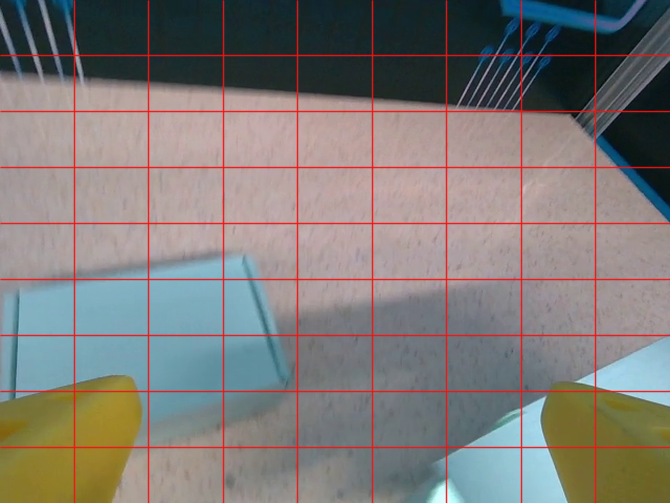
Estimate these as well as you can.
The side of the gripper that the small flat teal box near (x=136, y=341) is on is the left.
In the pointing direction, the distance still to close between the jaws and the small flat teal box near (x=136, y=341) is 12.8 centimeters.
